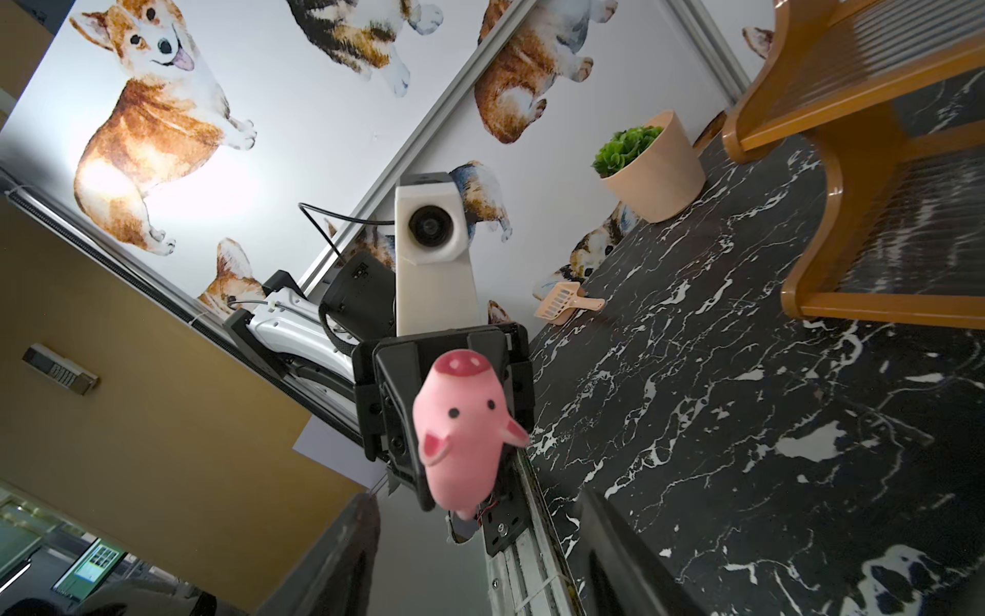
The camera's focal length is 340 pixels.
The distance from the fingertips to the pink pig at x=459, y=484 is 1.1 centimeters.
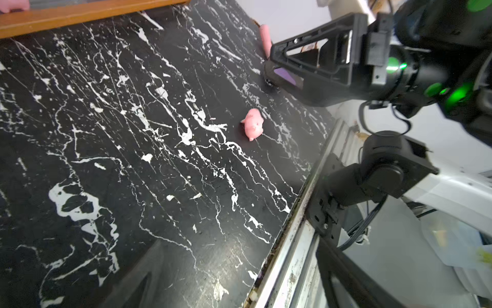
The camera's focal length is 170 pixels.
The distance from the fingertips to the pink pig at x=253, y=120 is 21.5 centimeters.
